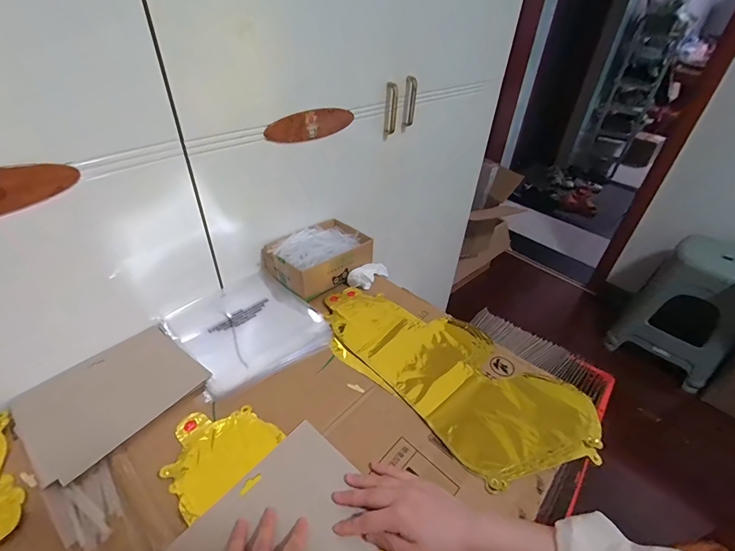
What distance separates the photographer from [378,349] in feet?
1.919

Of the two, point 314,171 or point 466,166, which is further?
point 314,171

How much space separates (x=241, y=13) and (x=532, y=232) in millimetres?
2441

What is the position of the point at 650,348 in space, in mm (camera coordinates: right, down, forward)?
(1383, 357, 1744)

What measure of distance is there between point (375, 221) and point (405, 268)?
277 millimetres

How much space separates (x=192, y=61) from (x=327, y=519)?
0.723m

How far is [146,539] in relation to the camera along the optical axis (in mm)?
372

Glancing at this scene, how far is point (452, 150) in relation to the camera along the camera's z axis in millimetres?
1153

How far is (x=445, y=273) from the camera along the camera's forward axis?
1558mm

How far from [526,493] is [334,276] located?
44.8cm

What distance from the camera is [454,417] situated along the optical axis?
19.61 inches

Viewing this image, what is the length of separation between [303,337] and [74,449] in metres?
0.332

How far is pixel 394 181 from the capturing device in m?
1.335

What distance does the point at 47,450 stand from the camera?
436 millimetres

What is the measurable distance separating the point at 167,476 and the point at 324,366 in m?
0.238

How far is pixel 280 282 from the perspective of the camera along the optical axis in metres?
0.701

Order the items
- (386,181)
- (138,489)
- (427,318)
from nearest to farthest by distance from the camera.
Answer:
(138,489)
(427,318)
(386,181)

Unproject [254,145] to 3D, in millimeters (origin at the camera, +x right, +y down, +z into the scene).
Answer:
(-189, -218, 595)

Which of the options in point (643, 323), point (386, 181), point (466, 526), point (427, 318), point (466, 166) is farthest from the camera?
point (643, 323)

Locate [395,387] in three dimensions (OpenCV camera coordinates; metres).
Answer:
(0.041, 0.168, 0.532)

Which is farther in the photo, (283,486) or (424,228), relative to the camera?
(424,228)

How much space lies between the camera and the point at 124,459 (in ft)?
1.423

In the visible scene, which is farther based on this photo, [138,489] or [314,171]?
[314,171]
